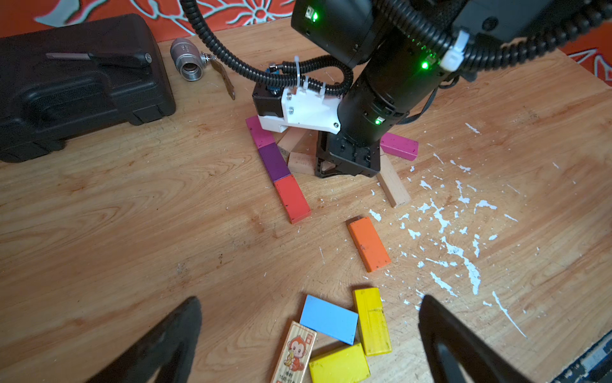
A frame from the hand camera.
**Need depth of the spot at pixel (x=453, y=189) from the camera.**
32.7 cm

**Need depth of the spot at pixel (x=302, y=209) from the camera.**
28.6 cm

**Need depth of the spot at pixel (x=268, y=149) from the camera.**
32.2 cm

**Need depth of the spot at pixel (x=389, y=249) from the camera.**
28.3 cm

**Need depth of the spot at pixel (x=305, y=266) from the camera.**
26.9 cm

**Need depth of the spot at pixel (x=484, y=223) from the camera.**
30.6 cm

